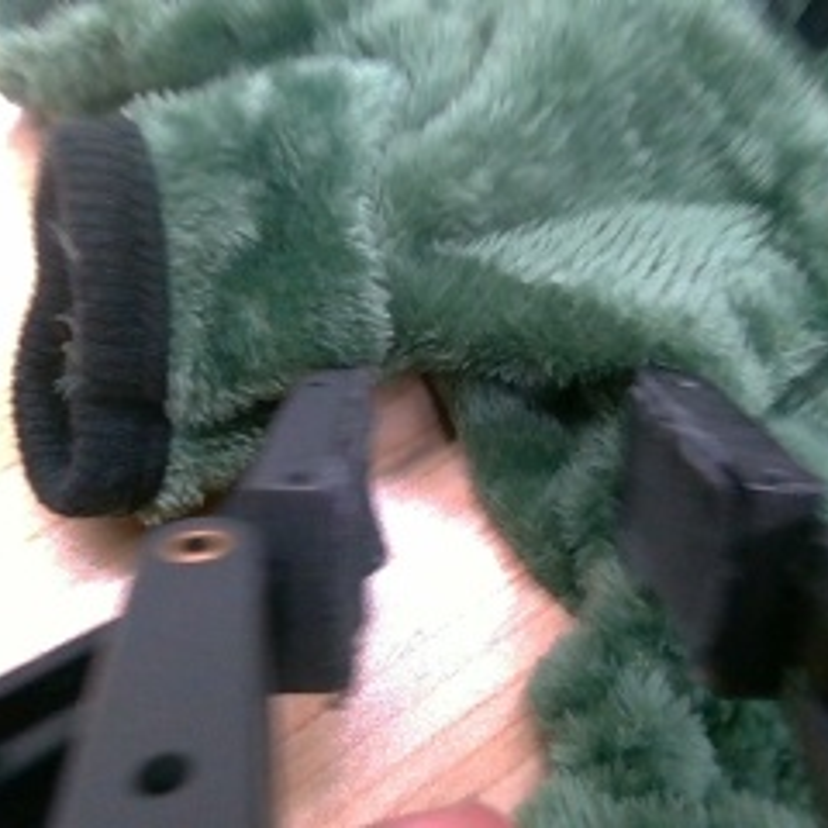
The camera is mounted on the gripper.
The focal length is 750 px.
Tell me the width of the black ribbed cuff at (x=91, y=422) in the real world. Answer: 0.017 m
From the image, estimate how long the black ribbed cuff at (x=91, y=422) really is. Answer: 0.047 m
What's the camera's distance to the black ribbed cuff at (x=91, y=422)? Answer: 0.094 m
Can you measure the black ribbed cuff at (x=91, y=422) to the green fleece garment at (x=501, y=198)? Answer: 0.064 m
